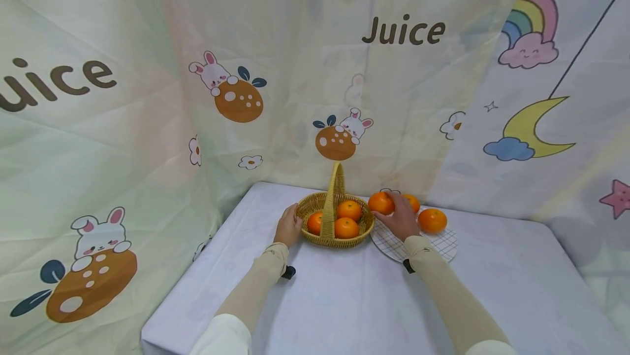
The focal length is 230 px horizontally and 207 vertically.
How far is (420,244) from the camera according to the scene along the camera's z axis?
50.0 centimetres

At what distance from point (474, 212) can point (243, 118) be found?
83.3cm

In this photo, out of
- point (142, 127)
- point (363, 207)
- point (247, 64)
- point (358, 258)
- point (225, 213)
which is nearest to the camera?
point (142, 127)

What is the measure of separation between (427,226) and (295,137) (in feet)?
1.680

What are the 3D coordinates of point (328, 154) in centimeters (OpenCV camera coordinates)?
(5.1, -8.3, 76.5)

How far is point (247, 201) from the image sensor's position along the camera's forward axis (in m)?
0.836

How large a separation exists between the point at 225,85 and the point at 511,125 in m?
0.754

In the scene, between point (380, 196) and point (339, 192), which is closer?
point (380, 196)

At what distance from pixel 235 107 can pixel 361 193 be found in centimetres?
52.4

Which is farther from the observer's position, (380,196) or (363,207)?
(363,207)

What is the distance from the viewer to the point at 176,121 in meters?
0.491

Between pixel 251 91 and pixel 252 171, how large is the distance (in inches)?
13.78

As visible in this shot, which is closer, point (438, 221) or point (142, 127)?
point (142, 127)

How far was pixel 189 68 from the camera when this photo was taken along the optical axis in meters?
0.564

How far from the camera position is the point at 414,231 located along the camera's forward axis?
0.561 metres

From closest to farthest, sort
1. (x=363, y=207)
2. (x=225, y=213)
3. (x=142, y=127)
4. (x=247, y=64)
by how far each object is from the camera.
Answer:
(x=142, y=127) → (x=247, y=64) → (x=363, y=207) → (x=225, y=213)

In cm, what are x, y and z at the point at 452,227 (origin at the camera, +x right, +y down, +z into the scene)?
(43.3, 17.3, 71.5)

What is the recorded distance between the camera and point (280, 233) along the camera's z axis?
2.006 feet

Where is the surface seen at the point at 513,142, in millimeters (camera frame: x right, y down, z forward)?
(517, -100, 595)

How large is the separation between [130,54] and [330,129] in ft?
1.587

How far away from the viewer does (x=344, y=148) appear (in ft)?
2.374

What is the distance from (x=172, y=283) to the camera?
58.6 cm

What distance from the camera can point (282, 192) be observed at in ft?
2.848
